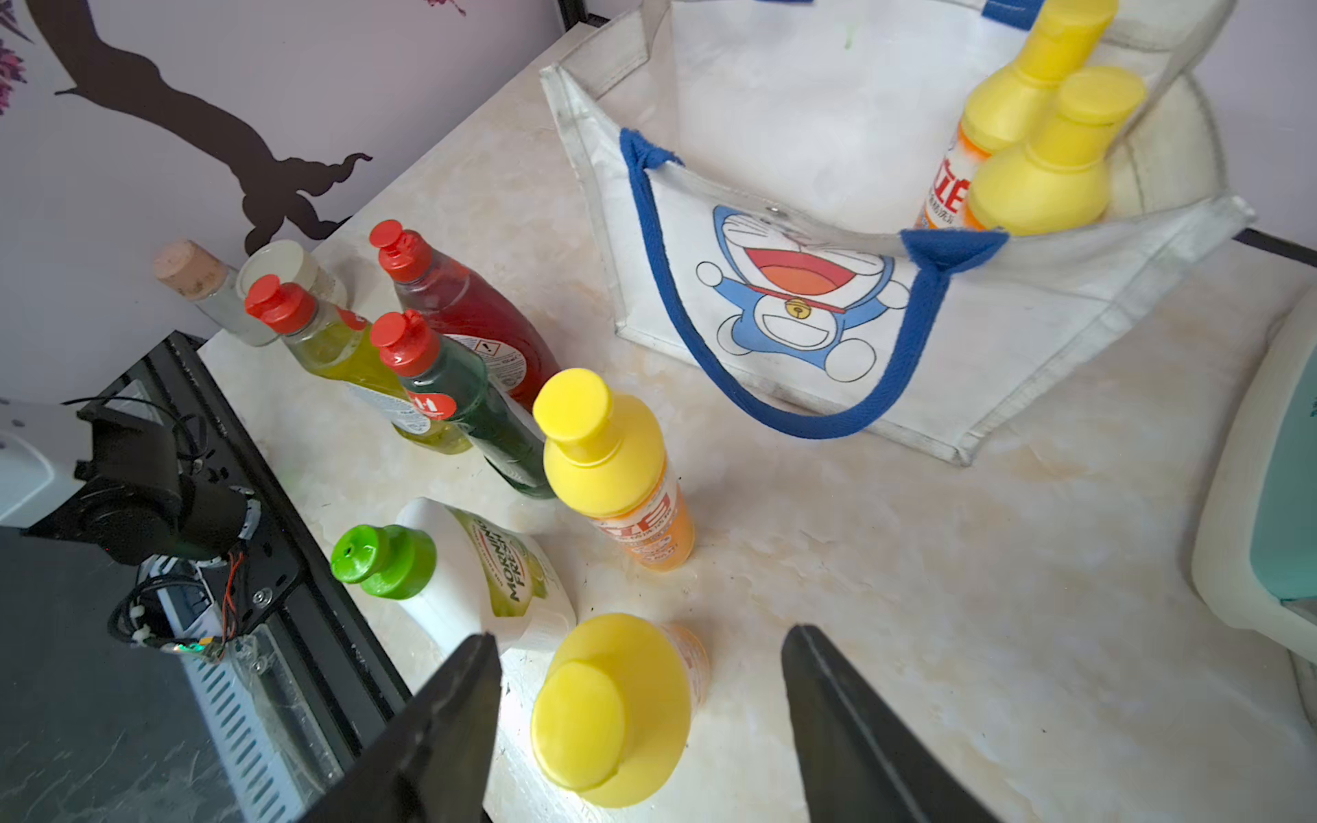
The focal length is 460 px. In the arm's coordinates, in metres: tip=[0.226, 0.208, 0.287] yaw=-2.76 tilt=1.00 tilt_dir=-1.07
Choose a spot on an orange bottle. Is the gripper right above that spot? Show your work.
Orange bottle: at (643, 667)
Spot straight below the gripper: (681, 669)
Gap right in the picture ~ -0.012 m
Gap up in the picture ~ -0.001 m
Picture right, in the arm's axes = (cos(yaw), sin(yaw)) = (cos(-2.76), sin(-2.76)) = (-0.928, -0.372)
Picture up, in the arm's axes = (-sin(yaw), cos(yaw)) = (0.372, -0.928)
Move = gap right * picture right + gap up * picture up = -0.012 * (-0.928, -0.372) + (-0.001) * (0.372, -0.928) = (0.011, 0.005) m
Target = tip + move = (0.226, 0.208) + (0.011, 0.005) = (0.237, 0.213) m
Length of the move = sqrt(0.011**2 + 0.005**2) = 0.012 m
Lined up (within 0.02 m)? 0.012 < 0.02, so yes
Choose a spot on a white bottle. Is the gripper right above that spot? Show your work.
White bottle: at (492, 569)
Spot straight below the gripper: (681, 669)
Gap right in the picture ~ -0.116 m
Gap up in the picture ~ 0.047 m
Picture right, in the arm's axes = (cos(yaw), sin(yaw)) = (cos(-2.76), sin(-2.76)) = (-0.928, -0.372)
Picture up, in the arm's axes = (-sin(yaw), cos(yaw)) = (0.372, -0.928)
Move = gap right * picture right + gap up * picture up = -0.116 * (-0.928, -0.372) + 0.047 * (0.372, -0.928) = (0.125, 0.000) m
Target = tip + move = (0.226, 0.208) + (0.125, 0.000) = (0.351, 0.208) m
Length of the move = sqrt(0.125**2 + 0.000**2) = 0.125 m
Lined up (within 0.02 m)? 0.125 >= 0.02, so no
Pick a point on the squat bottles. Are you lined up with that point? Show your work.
Squat bottles: at (455, 400)
Spot straight below the gripper: (681, 669)
Gap right in the picture ~ -0.134 m
Gap up in the picture ~ 0.130 m
Picture right, in the arm's axes = (cos(yaw), sin(yaw)) = (cos(-2.76), sin(-2.76)) = (-0.928, -0.372)
Picture up, in the arm's axes = (-sin(yaw), cos(yaw)) = (0.372, -0.928)
Move = gap right * picture right + gap up * picture up = -0.134 * (-0.928, -0.372) + 0.130 * (0.372, -0.928) = (0.173, -0.071) m
Target = tip + move = (0.226, 0.208) + (0.173, -0.071) = (0.399, 0.137) m
Length of the move = sqrt(0.173**2 + (-0.071)**2) = 0.187 m
Lined up (within 0.02 m)? 0.187 >= 0.02, so no
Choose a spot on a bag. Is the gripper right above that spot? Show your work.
Bag: at (983, 370)
Spot straight below the gripper: (681, 669)
Gap right in the picture ~ 0.184 m
Gap up in the picture ~ 0.155 m
Picture right, in the arm's axes = (cos(yaw), sin(yaw)) = (cos(-2.76), sin(-2.76)) = (-0.928, -0.372)
Picture up, in the arm's axes = (-sin(yaw), cos(yaw)) = (0.372, -0.928)
Move = gap right * picture right + gap up * picture up = 0.184 * (-0.928, -0.372) + 0.155 * (0.372, -0.928) = (-0.113, -0.212) m
Target = tip + move = (0.226, 0.208) + (-0.113, -0.212) = (0.113, -0.004) m
Length of the move = sqrt((-0.113)**2 + (-0.212)**2) = 0.240 m
Lined up (within 0.02 m)? 0.240 >= 0.02, so no
